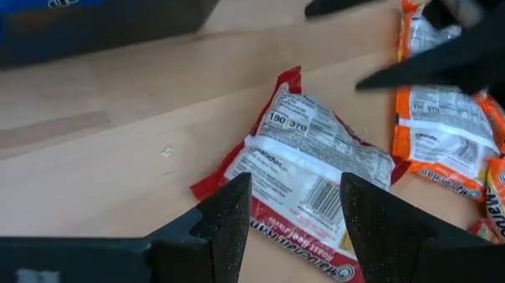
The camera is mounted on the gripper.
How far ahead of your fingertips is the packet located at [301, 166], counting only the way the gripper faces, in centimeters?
7.1 cm.
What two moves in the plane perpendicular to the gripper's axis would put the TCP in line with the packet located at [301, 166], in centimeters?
Right by 1.1 cm, down by 2.8 cm.
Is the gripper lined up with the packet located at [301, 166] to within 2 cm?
No.
